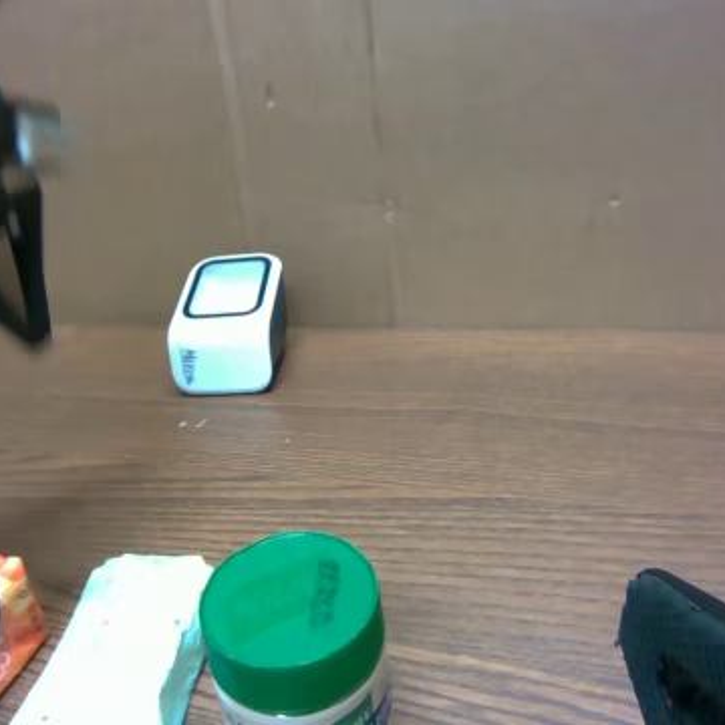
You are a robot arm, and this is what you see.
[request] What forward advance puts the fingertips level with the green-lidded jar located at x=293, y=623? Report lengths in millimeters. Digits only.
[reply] 94
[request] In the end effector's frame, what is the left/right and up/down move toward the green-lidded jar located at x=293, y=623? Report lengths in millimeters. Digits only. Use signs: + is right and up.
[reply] -7, -103
